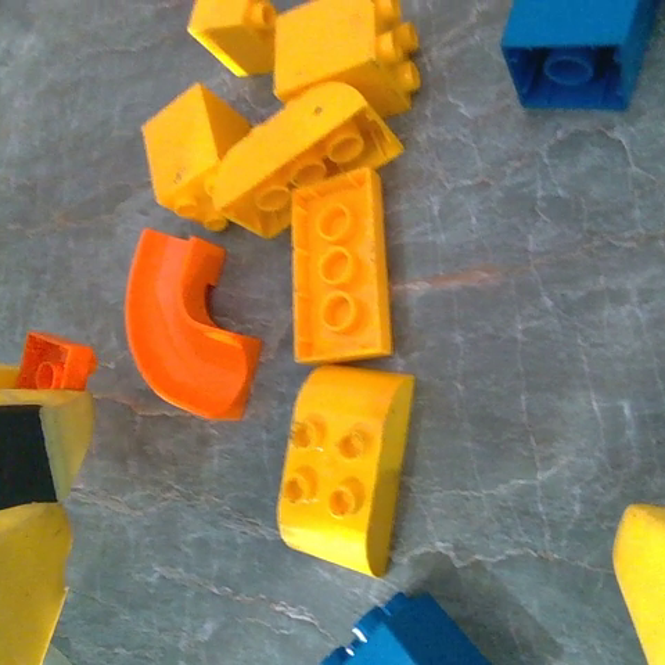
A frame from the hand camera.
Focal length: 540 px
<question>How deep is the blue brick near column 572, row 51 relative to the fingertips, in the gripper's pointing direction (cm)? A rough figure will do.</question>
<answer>9 cm</answer>
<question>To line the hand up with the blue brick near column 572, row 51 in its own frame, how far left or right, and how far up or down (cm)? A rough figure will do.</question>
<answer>Right 6 cm, up 8 cm</answer>
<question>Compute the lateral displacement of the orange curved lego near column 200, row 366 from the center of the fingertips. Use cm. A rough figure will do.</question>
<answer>Left 5 cm</answer>
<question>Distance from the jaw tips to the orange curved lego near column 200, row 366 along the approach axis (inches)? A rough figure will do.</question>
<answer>4 in</answer>
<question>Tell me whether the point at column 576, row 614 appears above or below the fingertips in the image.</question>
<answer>Below</answer>
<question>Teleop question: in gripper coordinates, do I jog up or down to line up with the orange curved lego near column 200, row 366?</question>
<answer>Down</answer>
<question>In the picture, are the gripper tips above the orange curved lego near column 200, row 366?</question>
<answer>No</answer>
